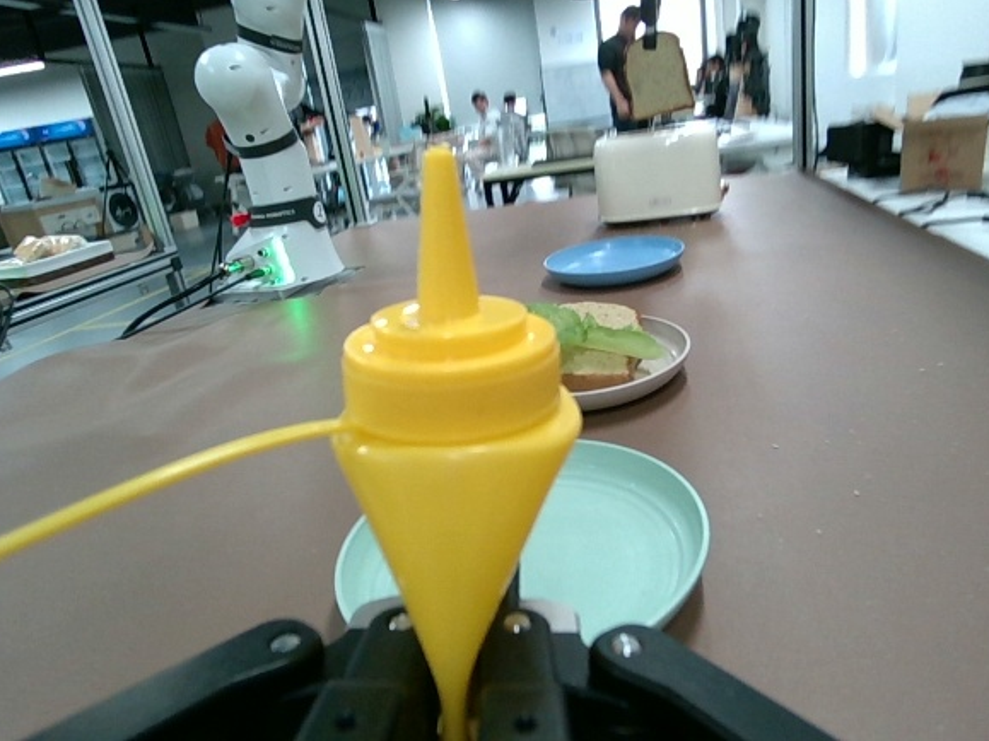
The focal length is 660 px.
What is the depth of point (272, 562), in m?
0.405
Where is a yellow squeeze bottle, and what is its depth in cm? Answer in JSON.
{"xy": [460, 417], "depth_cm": 10.4}
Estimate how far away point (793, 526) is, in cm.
36.9
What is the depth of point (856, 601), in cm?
31.0
